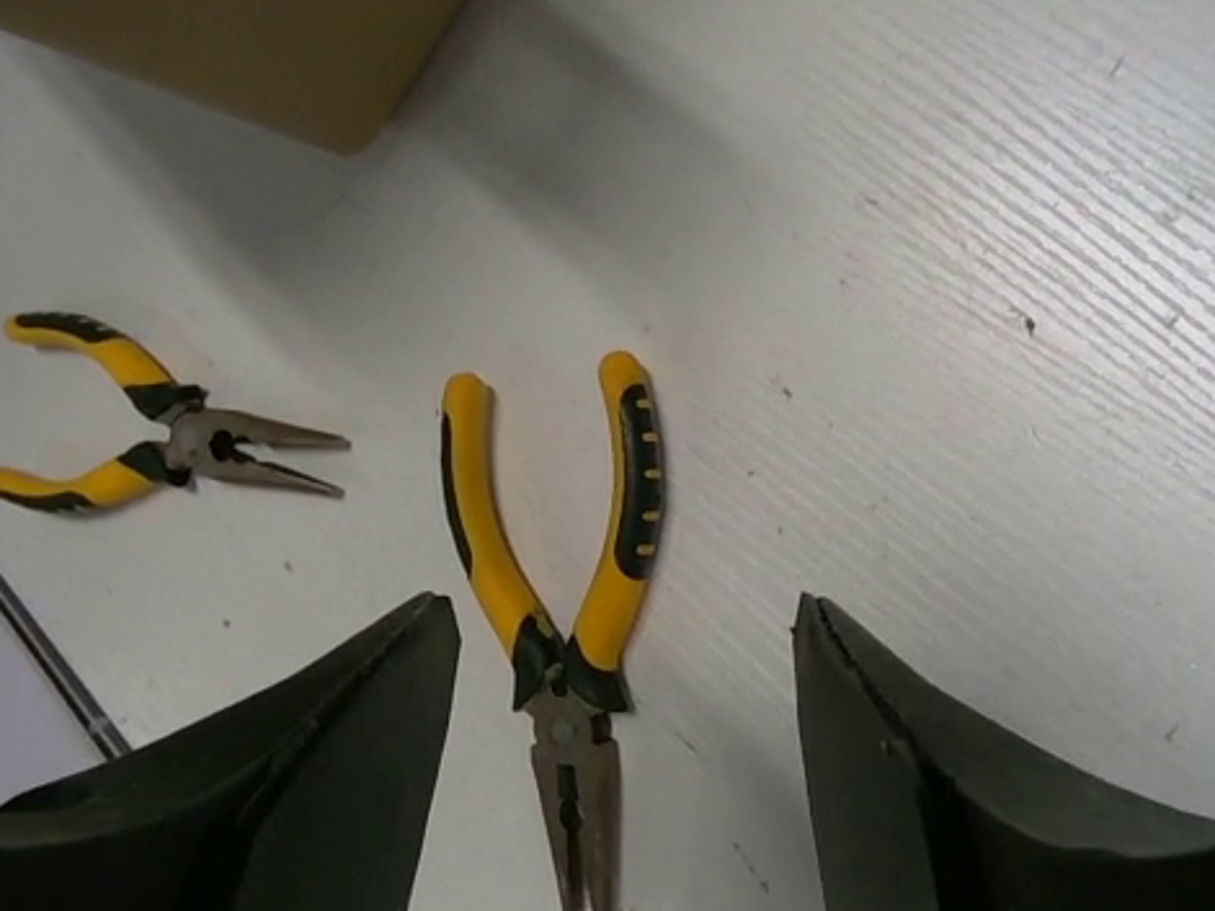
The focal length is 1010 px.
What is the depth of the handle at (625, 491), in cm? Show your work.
Real size ≈ 9.3 cm
Edges: (601, 707), (640, 364)
Size in pixels = √((640 - 601)² + (707 - 364)²) = 345 px
Distance = focal length × real size / size in pixels = 1010 × 9.3 / 345 = 27.2 cm
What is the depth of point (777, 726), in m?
0.263
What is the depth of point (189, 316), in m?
0.353
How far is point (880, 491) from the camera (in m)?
0.253
